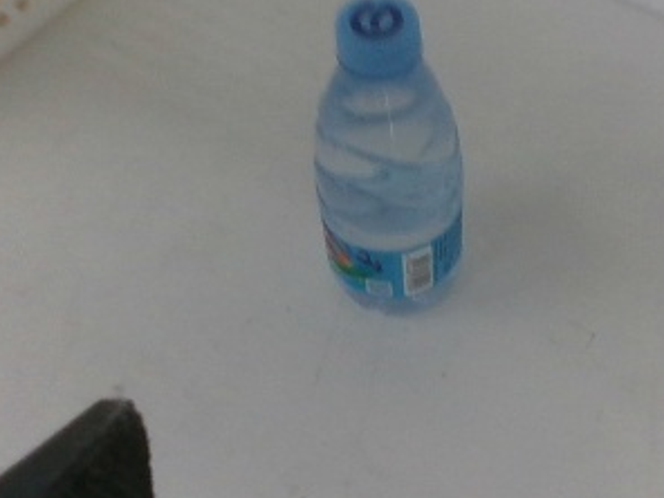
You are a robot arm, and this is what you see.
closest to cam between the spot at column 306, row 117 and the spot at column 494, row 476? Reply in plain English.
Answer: That would be the spot at column 494, row 476.
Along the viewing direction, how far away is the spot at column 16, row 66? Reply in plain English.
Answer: Roughly 59.9 centimetres.
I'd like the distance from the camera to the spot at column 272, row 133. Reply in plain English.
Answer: I'd say 56.0 centimetres.
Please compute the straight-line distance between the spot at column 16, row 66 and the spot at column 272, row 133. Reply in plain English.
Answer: I'd say 16.0 centimetres.
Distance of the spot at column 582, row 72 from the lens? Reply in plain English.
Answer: Its depth is about 57.4 centimetres.
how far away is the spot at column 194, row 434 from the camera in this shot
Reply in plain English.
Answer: Roughly 46.8 centimetres.
